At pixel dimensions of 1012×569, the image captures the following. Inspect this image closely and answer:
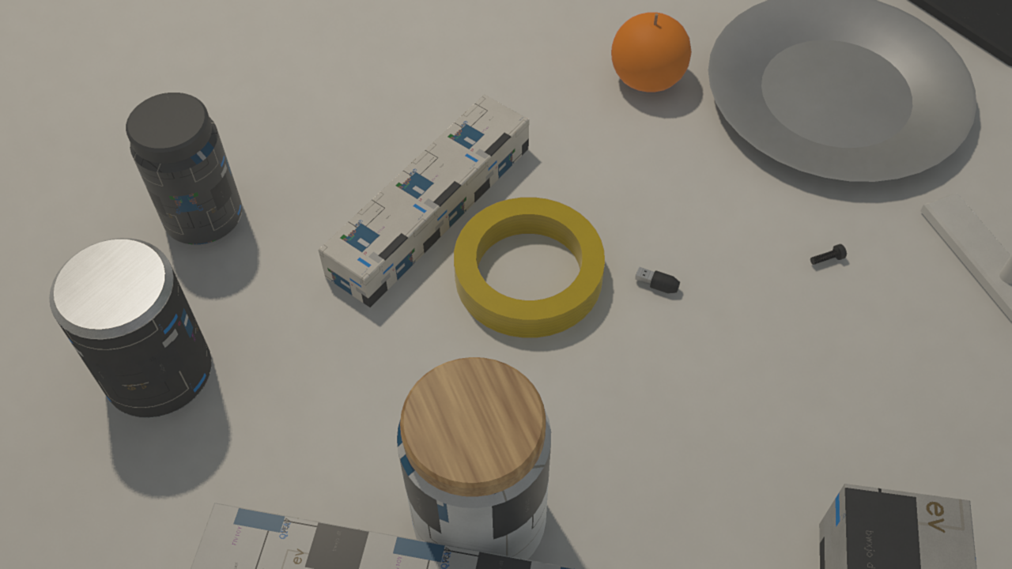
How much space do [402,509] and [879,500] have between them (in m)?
0.289

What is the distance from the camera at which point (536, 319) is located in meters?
0.734

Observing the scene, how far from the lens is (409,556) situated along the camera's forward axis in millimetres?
602

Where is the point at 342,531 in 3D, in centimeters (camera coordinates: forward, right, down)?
(61.0, -9.3, 14.1)

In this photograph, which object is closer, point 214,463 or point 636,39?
point 214,463

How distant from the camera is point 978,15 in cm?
92.0

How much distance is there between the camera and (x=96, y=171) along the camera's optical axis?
2.763 ft

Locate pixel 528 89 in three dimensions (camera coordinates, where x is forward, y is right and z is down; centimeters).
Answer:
(89.0, 1.9, -16.2)

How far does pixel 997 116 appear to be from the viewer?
870 millimetres

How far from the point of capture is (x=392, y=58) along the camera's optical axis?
0.911 m

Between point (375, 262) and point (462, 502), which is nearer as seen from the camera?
point (462, 502)

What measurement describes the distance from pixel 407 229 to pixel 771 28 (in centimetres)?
37.7

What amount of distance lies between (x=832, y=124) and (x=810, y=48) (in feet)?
0.286

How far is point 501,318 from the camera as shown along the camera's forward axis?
0.740 meters

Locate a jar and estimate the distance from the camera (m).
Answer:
(184, 167), 0.727 m

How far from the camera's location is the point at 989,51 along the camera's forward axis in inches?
35.76

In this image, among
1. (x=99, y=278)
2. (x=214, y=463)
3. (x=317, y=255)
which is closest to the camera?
(x=99, y=278)

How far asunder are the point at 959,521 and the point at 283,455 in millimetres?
416
